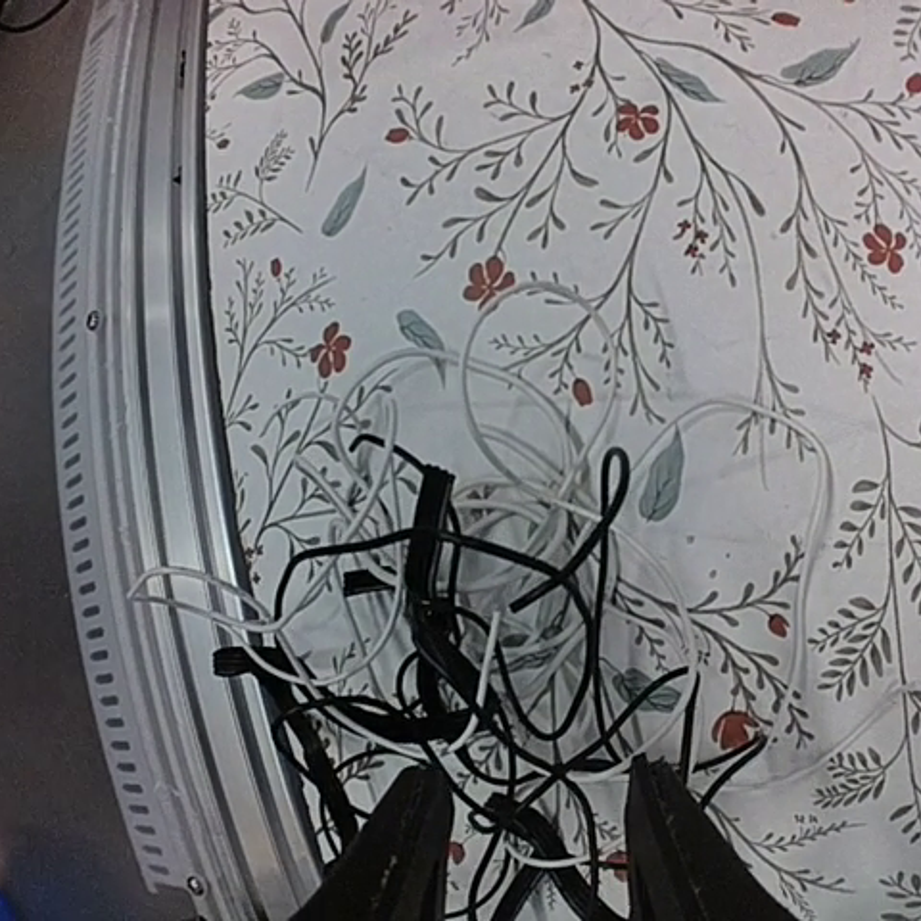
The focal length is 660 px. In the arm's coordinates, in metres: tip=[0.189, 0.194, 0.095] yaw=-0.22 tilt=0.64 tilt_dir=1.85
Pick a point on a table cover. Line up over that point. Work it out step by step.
Table cover: at (835, 212)
Where the gripper would land: (639, 671)
Offset right in the image ≈ 0.066 m
Offset up in the image ≈ 0.130 m
Image right, in the arm's axes = (cos(yaw), sin(yaw)) = (cos(-0.22), sin(-0.22)) = (0.976, -0.218)
Image up, in the arm's axes = (-sin(yaw), cos(yaw)) = (0.218, 0.976)
Move = offset right × image right + offset up × image up = 0.066 × (0.976, -0.218) + 0.130 × (0.218, 0.976) = (0.093, 0.112) m
Target = tip + move = (0.189, 0.194) + (0.093, 0.112) = (0.282, 0.306) m
Length of the move = √(0.093² + 0.112²) = 0.146 m
Lined up before the move (within 0.02 m)? 0.146 ≥ 0.02, so no
